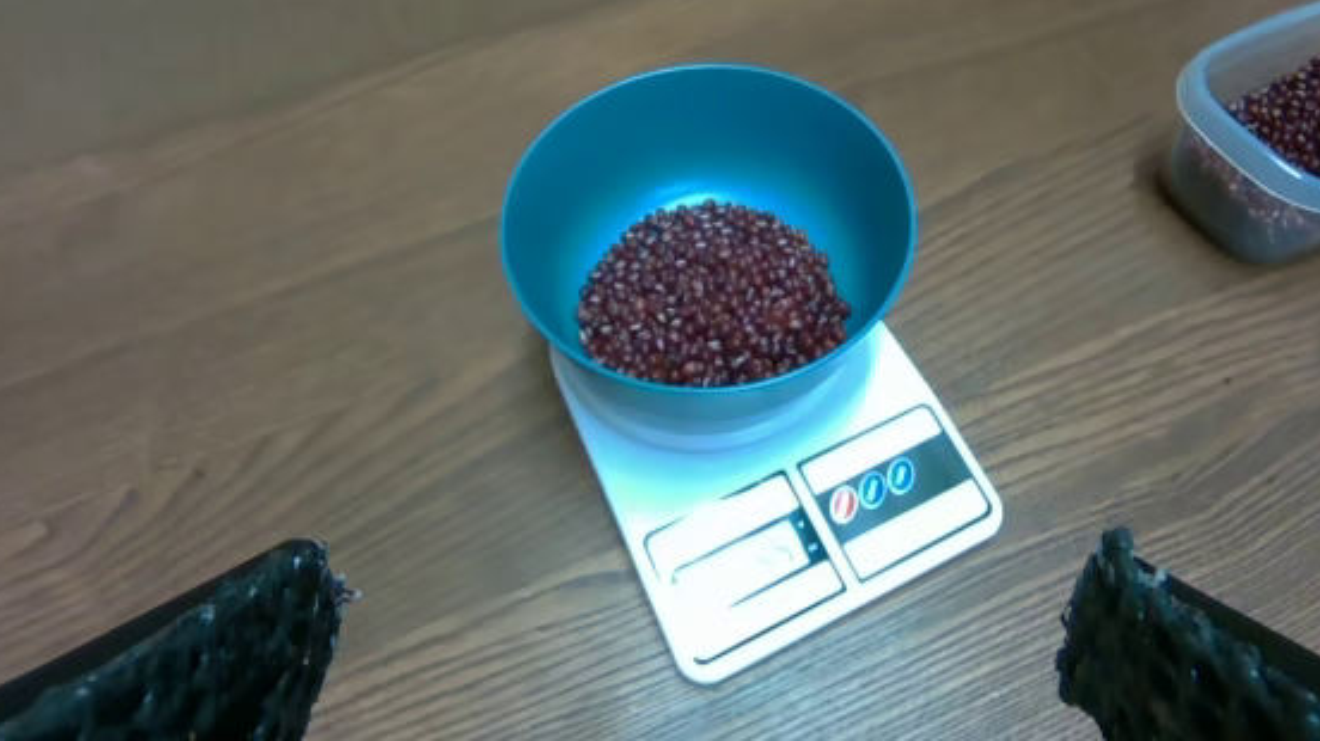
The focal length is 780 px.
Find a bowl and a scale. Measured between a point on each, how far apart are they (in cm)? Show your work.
Bowl: pixel (699, 132), depth: about 37.7 cm
Scale: pixel (790, 510), depth: about 32.9 cm
Gap across the image: about 17.5 cm
Depth gap = 37.7 - 32.9 = 4.8 cm
Straight-line distance = sqrt(gap across the image^2 + depth gap^2) = sqrt(17.5^2 + 4.8^2) = 18.1 cm
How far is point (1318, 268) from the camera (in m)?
0.412
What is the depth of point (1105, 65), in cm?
50.3
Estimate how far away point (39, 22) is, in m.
0.427
